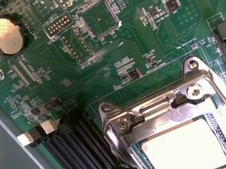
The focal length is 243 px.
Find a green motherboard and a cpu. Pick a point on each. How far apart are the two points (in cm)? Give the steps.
Green motherboard: pixel (95, 43), depth ~ 13.2 cm
Cpu: pixel (188, 148), depth ~ 14.5 cm
Difference in the image plane ~ 8.2 cm
Depth difference = 14.5 - 13.2 = 1.3 cm
Total distance = sqrt(difference in the image plane**2 + depth difference**2) = sqrt(8.2**2 + 1.3**2) = 8.3 cm
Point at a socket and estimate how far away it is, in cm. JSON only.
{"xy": [180, 128], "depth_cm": 14.0}
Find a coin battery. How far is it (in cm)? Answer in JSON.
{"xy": [6, 34], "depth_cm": 13.2}
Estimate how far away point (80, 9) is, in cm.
12.5
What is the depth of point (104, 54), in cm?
13.4
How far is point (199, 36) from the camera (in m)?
0.122
